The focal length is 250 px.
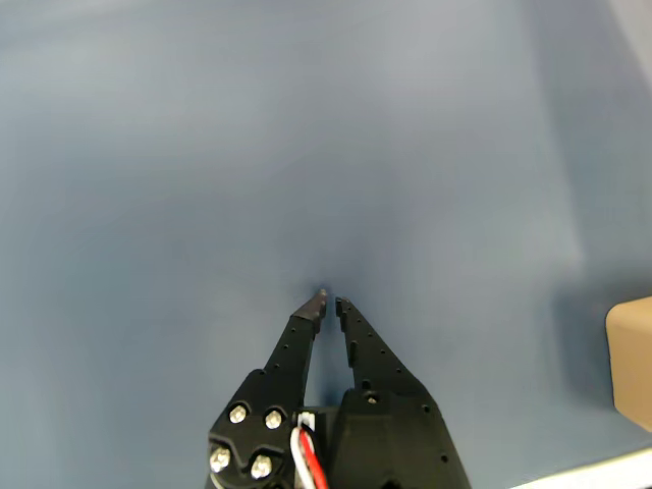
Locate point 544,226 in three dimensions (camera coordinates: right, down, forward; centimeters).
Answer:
(13.6, -1.1, 15.1)

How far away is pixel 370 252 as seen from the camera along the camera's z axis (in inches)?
6.15

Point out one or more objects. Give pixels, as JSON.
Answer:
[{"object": "container", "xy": [634, 363]}]

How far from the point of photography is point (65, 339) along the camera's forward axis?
0.168 m

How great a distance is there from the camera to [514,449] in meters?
0.146

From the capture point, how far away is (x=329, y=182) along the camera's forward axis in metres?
0.160

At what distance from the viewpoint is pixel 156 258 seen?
0.545ft

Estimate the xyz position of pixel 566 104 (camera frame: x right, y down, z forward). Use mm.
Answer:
(155, -87, 153)

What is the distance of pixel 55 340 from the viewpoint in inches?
6.64

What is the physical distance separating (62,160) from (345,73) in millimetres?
205

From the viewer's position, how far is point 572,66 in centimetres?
15.4

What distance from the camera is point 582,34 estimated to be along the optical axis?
15.4cm

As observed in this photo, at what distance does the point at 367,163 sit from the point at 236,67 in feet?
0.362

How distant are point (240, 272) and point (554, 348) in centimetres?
19.6

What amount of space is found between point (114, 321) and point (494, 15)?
319mm
